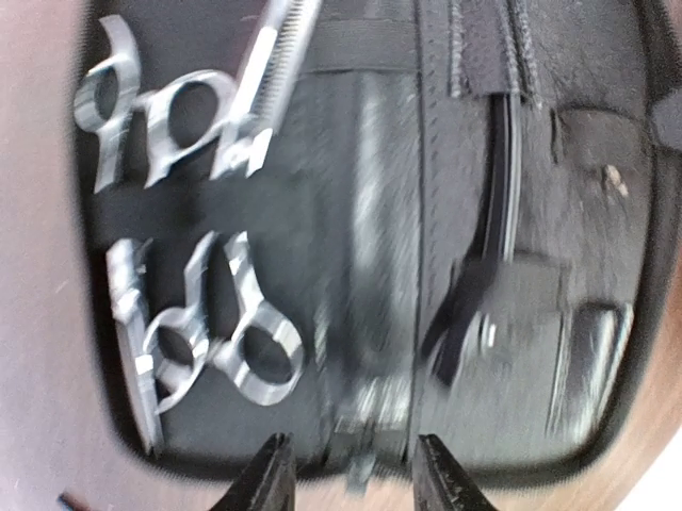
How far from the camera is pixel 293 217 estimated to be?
109mm

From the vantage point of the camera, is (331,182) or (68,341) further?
(68,341)

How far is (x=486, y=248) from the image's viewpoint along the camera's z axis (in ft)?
0.354

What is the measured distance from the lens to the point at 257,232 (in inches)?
4.31

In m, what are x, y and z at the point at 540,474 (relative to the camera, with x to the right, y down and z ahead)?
(0.081, 0.089, 0.120)

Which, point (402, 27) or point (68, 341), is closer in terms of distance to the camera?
point (402, 27)

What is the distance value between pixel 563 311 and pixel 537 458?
6.8 cm

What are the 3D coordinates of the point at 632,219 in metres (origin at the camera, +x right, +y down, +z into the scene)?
(0.106, -0.017, 0.105)

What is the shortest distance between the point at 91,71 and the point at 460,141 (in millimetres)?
148

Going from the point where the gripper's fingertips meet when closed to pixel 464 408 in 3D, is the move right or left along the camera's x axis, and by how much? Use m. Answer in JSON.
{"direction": "right", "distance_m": 0.041}

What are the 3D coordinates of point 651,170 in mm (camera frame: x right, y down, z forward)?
(115, -36, 100)

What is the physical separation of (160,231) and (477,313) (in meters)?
0.107

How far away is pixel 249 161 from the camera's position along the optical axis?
0.348 feet

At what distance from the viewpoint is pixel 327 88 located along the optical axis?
4.16 inches

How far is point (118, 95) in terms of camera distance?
0.356 feet

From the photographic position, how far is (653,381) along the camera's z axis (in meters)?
0.117

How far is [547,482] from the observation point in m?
0.116

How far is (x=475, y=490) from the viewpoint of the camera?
0.063 meters

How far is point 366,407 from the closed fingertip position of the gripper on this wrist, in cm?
3.0

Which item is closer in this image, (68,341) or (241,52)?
(241,52)

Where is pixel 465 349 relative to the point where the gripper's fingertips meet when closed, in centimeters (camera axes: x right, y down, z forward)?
(3.6, -2.6, 1.6)

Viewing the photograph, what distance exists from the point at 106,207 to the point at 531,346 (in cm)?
16.1

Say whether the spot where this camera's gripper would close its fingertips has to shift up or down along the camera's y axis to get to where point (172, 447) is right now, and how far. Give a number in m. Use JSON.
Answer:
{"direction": "down", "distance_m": 0.028}

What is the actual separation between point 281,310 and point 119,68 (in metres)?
0.115

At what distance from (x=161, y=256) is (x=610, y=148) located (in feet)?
0.536
